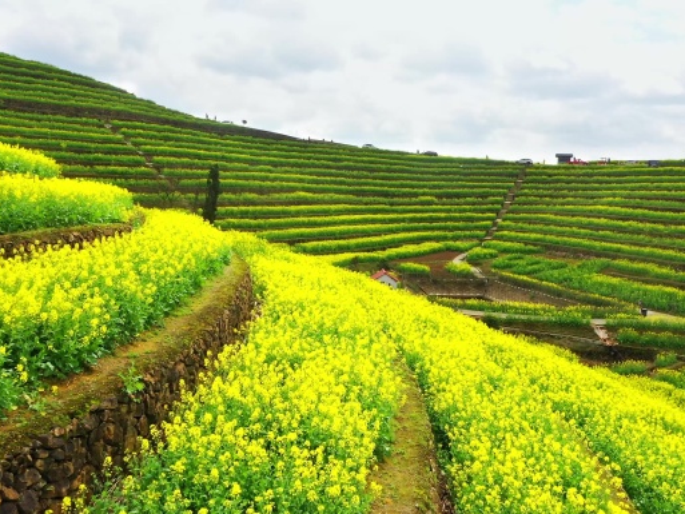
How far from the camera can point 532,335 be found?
1240 inches

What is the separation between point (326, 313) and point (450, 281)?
92.7ft

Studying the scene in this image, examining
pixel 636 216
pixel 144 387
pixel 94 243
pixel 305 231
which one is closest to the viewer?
pixel 144 387

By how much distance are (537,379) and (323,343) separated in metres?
7.93

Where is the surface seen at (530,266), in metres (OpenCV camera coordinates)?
(14.13, 0.70, 44.93)

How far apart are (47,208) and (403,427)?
320 inches

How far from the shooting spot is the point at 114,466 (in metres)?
6.57

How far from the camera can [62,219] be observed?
12.2m

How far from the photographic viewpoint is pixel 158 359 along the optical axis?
311 inches

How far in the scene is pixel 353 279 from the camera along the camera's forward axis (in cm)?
2519

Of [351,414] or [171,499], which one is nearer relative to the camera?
[171,499]

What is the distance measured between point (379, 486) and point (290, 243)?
3463 cm

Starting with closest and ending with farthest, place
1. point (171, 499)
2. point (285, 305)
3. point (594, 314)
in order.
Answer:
point (171, 499), point (285, 305), point (594, 314)

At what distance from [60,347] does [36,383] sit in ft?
2.18

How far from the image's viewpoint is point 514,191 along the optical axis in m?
66.6

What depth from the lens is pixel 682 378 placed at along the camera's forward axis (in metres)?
25.9

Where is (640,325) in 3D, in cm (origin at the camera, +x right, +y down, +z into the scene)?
(1545, 353, 3111)

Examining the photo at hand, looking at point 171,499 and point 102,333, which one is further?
point 102,333

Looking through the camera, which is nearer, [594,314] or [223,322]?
[223,322]

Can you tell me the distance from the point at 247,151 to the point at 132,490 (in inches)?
2184

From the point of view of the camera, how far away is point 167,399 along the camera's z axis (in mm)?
7915

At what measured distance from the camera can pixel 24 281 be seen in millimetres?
7504

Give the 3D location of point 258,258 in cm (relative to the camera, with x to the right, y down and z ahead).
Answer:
(-279, 4, 1979)
